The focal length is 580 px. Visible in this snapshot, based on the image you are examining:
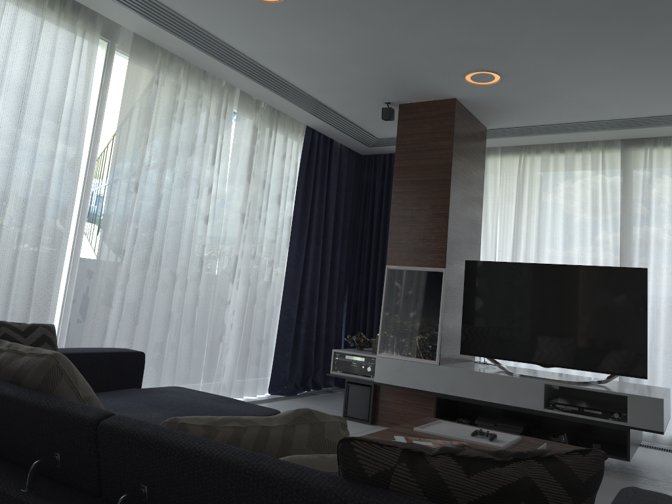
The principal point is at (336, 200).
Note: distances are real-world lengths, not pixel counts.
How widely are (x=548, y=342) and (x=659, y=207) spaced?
6.18ft

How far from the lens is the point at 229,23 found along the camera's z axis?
369 cm

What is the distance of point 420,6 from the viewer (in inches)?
128

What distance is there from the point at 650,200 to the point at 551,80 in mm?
1742

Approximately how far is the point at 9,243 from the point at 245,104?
2255mm

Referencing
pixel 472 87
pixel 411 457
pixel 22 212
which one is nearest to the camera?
pixel 411 457

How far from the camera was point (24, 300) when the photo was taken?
3374 mm

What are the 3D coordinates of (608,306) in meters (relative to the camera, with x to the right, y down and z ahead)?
(1.81, 0.70, 3.85)

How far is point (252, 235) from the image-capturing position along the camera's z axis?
5.03 metres

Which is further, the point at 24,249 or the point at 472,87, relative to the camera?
the point at 472,87

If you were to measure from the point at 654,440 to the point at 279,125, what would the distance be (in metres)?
4.16

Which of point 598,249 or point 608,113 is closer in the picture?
point 608,113

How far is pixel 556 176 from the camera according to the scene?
5.52 m

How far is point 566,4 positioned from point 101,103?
2.96 metres

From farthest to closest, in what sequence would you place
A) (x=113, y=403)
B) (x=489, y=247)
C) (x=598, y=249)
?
(x=489, y=247), (x=598, y=249), (x=113, y=403)

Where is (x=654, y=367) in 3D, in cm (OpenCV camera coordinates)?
(262, 137, 477)

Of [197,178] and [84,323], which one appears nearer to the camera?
[84,323]

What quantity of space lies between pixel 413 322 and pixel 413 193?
1.00m

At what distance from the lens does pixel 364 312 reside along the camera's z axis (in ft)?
20.3

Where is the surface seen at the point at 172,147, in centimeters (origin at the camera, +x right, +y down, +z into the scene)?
(-122, -39, 431)

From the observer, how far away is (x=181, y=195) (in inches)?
171

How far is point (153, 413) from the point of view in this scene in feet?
8.33

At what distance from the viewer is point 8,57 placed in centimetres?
333
